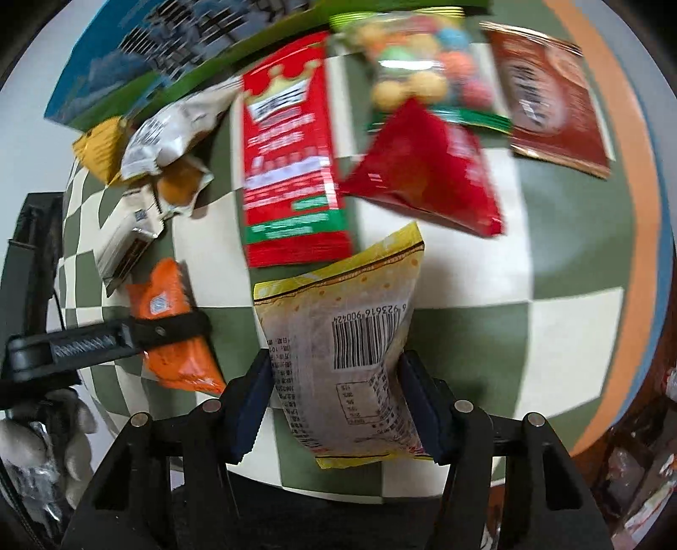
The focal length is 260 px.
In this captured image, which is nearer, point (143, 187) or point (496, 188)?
point (496, 188)

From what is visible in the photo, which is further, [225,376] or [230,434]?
[225,376]

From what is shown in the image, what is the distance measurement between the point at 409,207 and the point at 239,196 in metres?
0.104

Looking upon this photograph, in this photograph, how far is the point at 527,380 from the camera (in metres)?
0.106

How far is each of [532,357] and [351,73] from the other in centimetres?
18.7

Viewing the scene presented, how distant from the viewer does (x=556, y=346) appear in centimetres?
10.0

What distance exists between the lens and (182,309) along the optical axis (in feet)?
0.516

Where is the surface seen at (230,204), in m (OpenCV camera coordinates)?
(-0.070, -0.054, 0.154)

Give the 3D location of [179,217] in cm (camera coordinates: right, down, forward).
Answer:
(-12.7, -5.5, 17.6)

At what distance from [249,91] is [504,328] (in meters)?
0.213

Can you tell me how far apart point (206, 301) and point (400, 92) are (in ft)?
0.584

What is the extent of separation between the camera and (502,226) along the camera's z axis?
102mm

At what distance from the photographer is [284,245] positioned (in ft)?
0.466

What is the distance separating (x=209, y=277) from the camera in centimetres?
17.0

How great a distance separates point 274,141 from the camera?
134mm

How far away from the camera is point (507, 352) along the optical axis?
0.359 ft

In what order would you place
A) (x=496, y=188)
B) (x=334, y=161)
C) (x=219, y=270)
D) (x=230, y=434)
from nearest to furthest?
(x=230, y=434)
(x=496, y=188)
(x=334, y=161)
(x=219, y=270)

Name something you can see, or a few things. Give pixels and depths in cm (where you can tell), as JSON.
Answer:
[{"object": "blue-green box", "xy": [169, 55]}, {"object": "small red packet", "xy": [427, 173]}, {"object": "yellow-edged snack bag", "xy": [351, 338]}, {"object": "red crown-printed bag", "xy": [288, 169], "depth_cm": 13.3}, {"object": "cloth", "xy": [550, 254], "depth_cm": 9.8}, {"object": "brown sachet", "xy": [550, 97]}]
